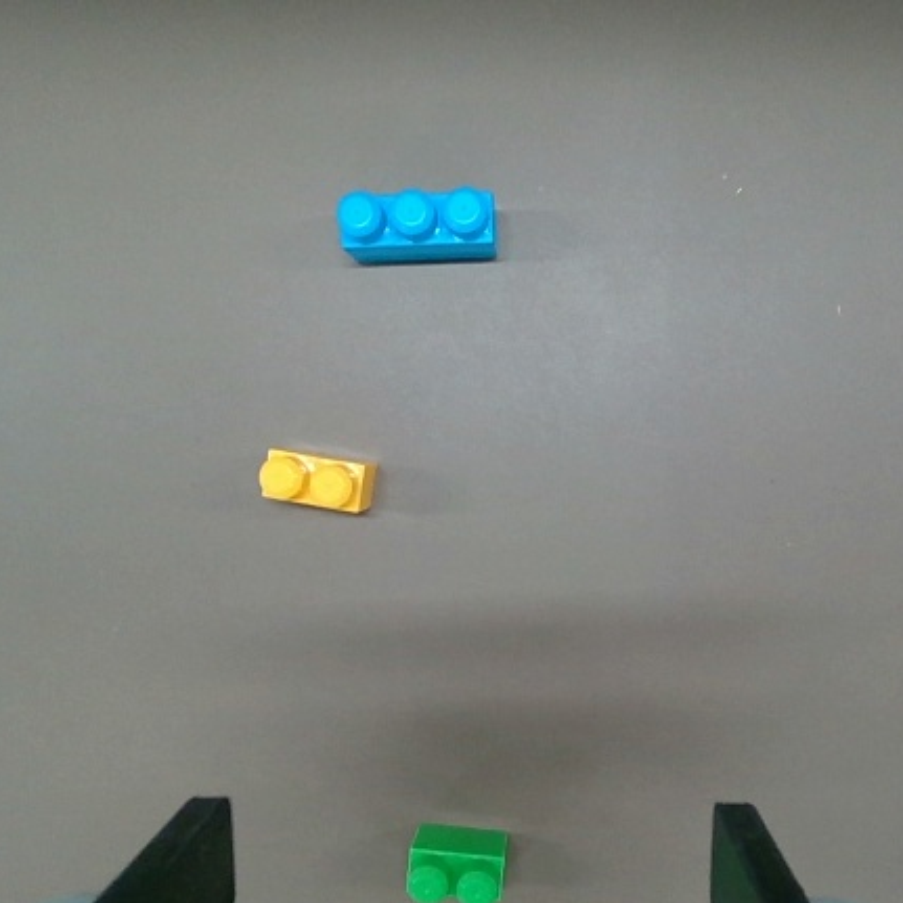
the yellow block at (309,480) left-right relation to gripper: left
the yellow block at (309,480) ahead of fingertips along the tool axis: 35 cm
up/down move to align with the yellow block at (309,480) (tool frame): 5 cm up
